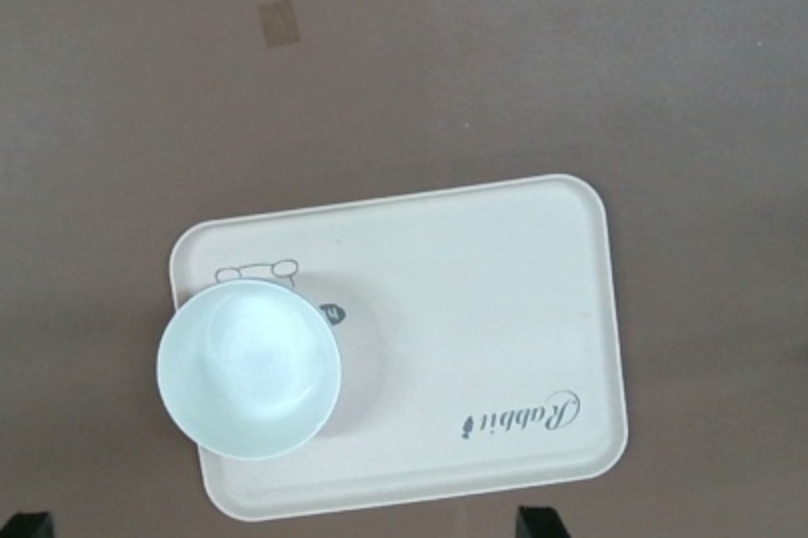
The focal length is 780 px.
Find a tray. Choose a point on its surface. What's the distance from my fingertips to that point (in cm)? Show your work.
Where the fingertips would meet: pixel (289, 523), depth ≈ 16.4 cm
Tray: pixel (467, 303), depth ≈ 54.7 cm
Forward = object depth - fingertip depth = 54.7 - 16.4 = 38.3 cm
Right of the fingertips ≈ 10.1 cm
Down from the fingertips ≈ -1.1 cm
Distance = √(forward² + right² + down²) = √(38.3² + 10.1² + (-1.1)²) = 39.6 cm
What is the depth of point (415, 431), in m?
0.557
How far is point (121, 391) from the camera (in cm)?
56.0
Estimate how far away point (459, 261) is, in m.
0.544
